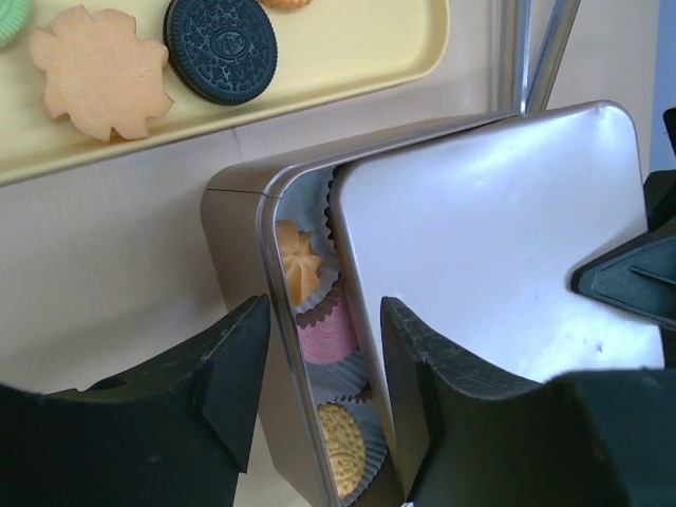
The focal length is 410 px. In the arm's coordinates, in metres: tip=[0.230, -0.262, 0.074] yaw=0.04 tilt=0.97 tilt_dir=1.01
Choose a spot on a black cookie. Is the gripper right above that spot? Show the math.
Black cookie: pixel (222, 42)
Where the gripper would land: (243, 278)
Gap right in the picture: about -0.014 m
Gap up in the picture: about 0.100 m
Picture right, in the arm's axes = (cos(yaw), sin(yaw)) = (cos(0.04), sin(0.04)) = (0.999, 0.040)
Picture up, in the arm's axes = (-sin(yaw), cos(yaw)) = (-0.040, 0.999)
Move = gap right * picture right + gap up * picture up = -0.014 * (0.999, 0.040) + 0.100 * (-0.040, 0.999) = (-0.018, 0.099) m
New position = tip + move = (0.230, -0.262) + (-0.018, 0.099) = (0.212, -0.163) m
Length of the move = sqrt((-0.018)^2 + 0.099^2) = 0.101 m
Lined up (within 0.02 m)? 0.101 >= 0.02, so no
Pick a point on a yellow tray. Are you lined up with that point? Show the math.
Yellow tray: pixel (343, 48)
Where the gripper would land: (243, 278)
Gap right in the picture: about 0.059 m
Gap up in the picture: about 0.116 m
Picture right, in the arm's axes = (cos(yaw), sin(yaw)) = (cos(0.04), sin(0.04)) = (0.999, 0.040)
Picture up, in the arm's axes = (-sin(yaw), cos(yaw)) = (-0.040, 0.999)
Move = gap right * picture right + gap up * picture up = 0.059 * (0.999, 0.040) + 0.116 * (-0.040, 0.999) = (0.054, 0.118) m
New position = tip + move = (0.230, -0.262) + (0.054, 0.118) = (0.284, -0.144) m
Length of the move = sqrt(0.054^2 + 0.118^2) = 0.130 m
Lined up (within 0.02 m)? 0.130 >= 0.02, so no
